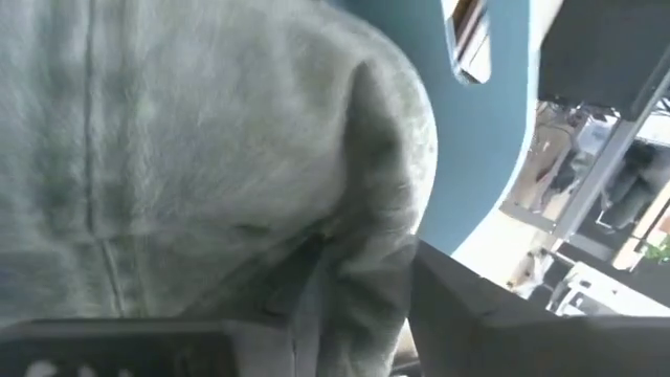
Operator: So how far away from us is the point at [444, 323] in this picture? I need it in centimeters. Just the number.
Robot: 7.5
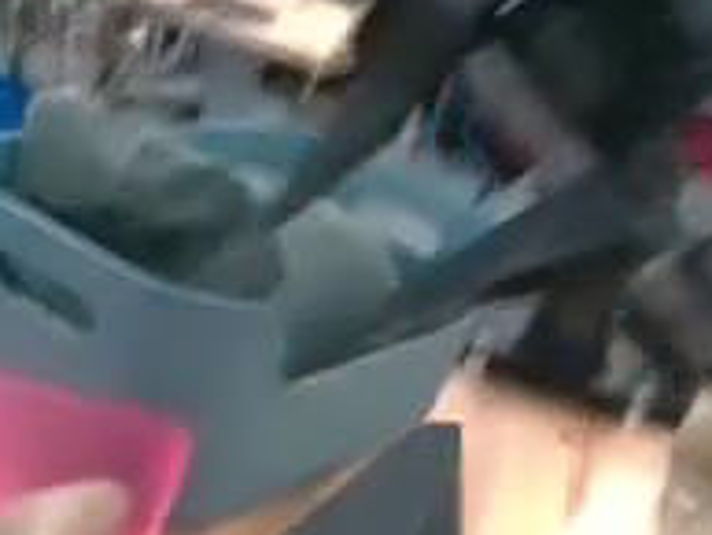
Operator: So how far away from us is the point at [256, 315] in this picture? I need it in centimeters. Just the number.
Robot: 48.8
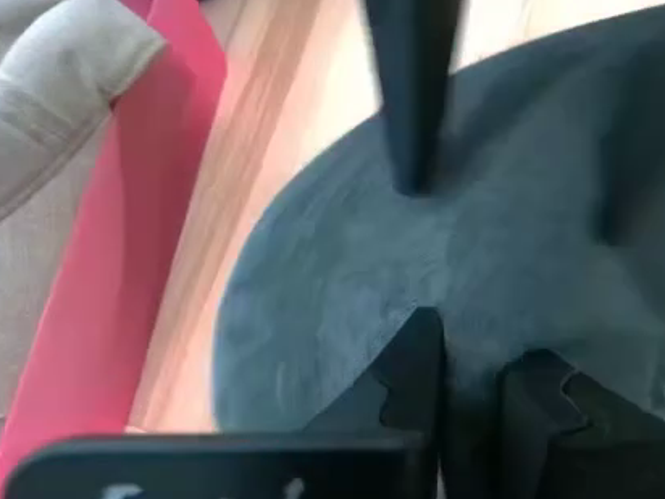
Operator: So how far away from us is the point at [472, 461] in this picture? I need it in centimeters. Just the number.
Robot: 8.8
